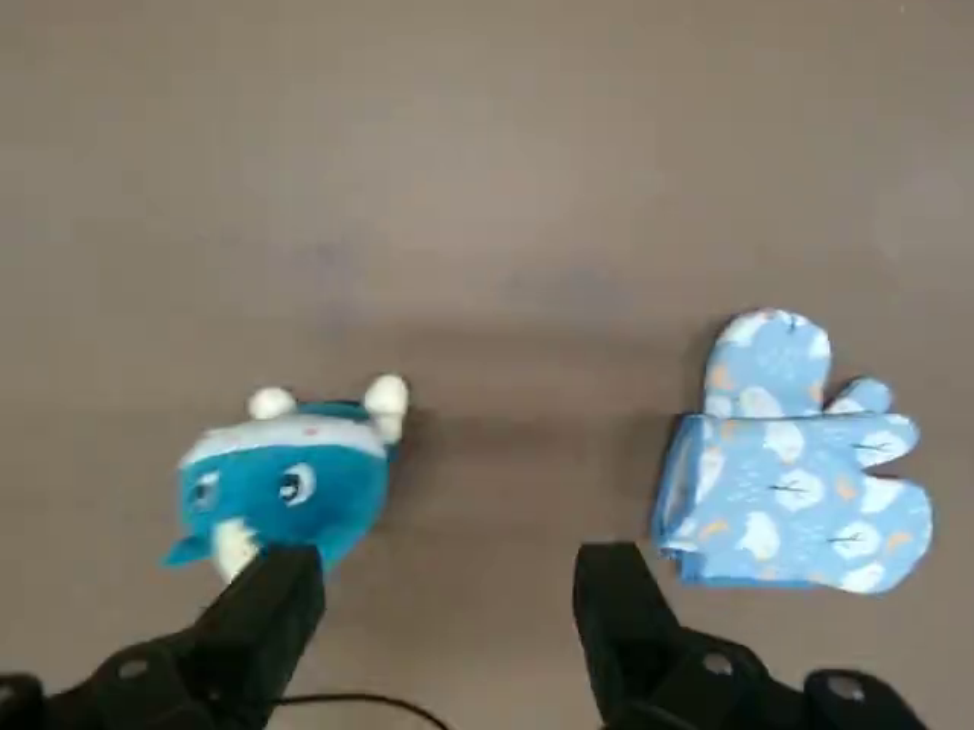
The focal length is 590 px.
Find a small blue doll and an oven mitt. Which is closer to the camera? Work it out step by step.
Small blue doll: pixel (296, 475), depth: about 36.6 cm
Oven mitt: pixel (769, 501), depth: about 51.9 cm
Depths: 36.6 < 51.9
Answer: small blue doll
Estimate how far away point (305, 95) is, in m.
0.479
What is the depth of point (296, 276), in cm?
50.7
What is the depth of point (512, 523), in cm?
55.8
